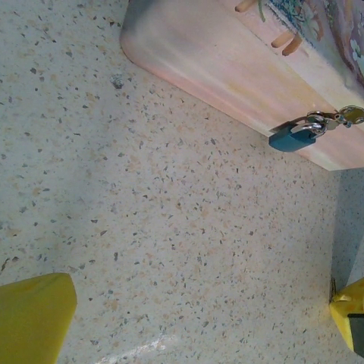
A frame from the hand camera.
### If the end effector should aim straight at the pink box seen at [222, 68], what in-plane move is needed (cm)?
0.1 to the right, 5.5 up

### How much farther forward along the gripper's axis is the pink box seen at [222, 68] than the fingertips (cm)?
10.0

